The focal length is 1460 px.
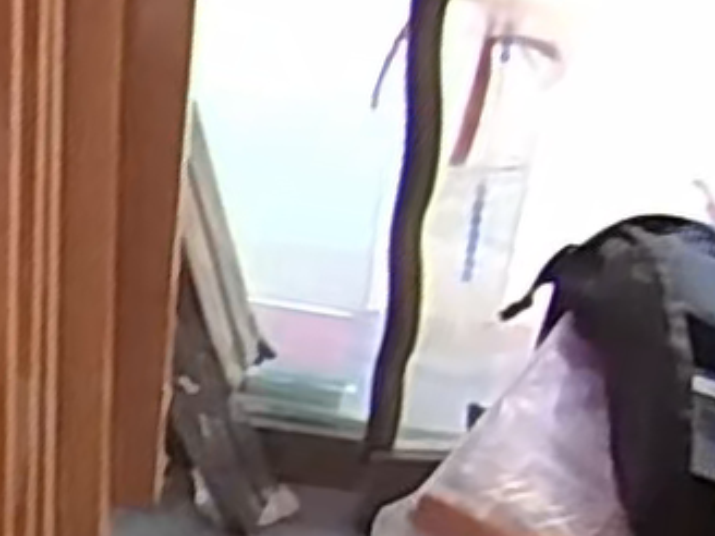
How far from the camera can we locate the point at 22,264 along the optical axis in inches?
29.01

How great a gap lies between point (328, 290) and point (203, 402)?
0.354m

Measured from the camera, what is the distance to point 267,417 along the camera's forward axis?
3.839ft

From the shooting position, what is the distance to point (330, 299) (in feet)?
4.672

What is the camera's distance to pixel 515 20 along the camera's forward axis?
88.7 centimetres

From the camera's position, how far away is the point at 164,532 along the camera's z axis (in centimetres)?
117.8

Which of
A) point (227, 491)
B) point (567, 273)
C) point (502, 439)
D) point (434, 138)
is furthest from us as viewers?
point (227, 491)

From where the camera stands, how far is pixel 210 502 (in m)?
1.179

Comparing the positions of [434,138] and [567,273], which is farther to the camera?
[434,138]

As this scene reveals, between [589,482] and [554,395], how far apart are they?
0.201 feet

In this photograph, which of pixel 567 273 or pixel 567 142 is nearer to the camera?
pixel 567 273

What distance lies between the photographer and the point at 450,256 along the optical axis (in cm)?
101.1

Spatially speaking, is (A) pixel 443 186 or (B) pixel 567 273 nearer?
(B) pixel 567 273

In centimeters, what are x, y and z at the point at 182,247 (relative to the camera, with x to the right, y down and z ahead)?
(-12.2, -1.4, 101.6)

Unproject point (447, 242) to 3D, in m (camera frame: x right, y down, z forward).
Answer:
(0.062, -0.017, 1.005)

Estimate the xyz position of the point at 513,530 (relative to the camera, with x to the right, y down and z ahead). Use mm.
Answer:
(74, 125, 710)

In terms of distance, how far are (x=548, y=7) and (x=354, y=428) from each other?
0.423 m

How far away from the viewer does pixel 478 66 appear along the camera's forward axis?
90.6 centimetres

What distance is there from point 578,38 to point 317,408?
40.1 centimetres

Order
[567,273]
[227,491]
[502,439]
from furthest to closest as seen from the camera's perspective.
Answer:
[227,491], [567,273], [502,439]

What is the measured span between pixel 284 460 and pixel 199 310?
0.193 meters

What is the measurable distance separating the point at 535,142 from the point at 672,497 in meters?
0.345

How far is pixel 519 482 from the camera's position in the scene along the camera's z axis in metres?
0.731
